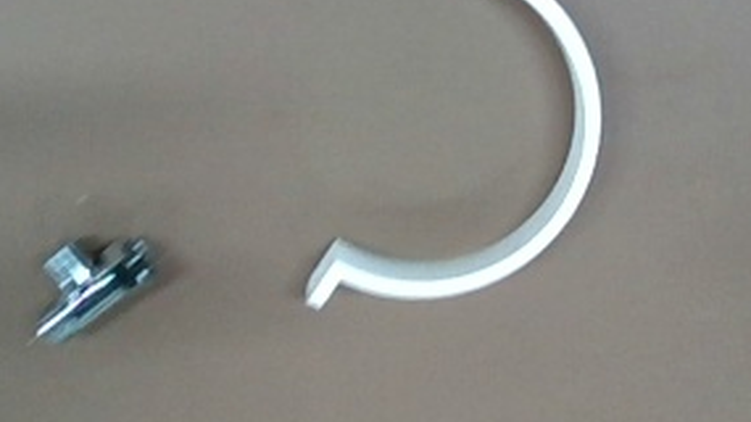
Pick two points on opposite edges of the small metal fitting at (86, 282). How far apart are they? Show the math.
True span ≈ 3.6 cm
Edges: (63, 247), (107, 313)
Apparent span = √((107 - 63)² + (313 - 247)²) = 79 px
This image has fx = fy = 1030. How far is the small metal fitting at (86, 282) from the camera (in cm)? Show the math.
Depth = focal length × true span / apparent span = 1030 × 3.6 / 79 = 46.9 cm
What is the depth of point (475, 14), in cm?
46.4
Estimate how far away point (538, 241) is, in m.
0.469
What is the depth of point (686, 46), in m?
0.472
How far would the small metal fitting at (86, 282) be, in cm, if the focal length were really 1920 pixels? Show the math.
Depth = focal length × true span / apparent span = 1920 × 3.6 / 79 = 87.5 cm
